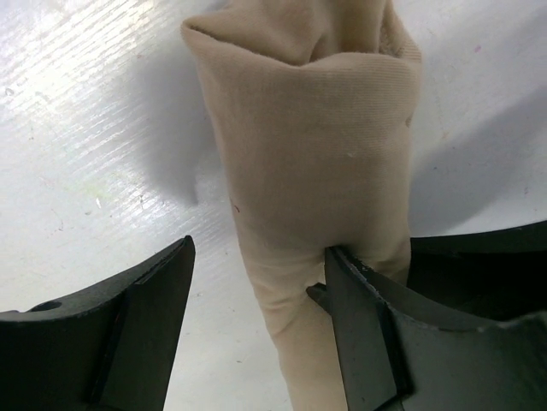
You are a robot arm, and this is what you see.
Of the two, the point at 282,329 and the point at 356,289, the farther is the point at 282,329.
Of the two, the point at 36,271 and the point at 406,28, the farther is the point at 36,271.
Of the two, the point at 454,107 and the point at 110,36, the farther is the point at 454,107.
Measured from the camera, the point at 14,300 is 17.7 cm away.
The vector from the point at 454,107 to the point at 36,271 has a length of 22.6 cm.
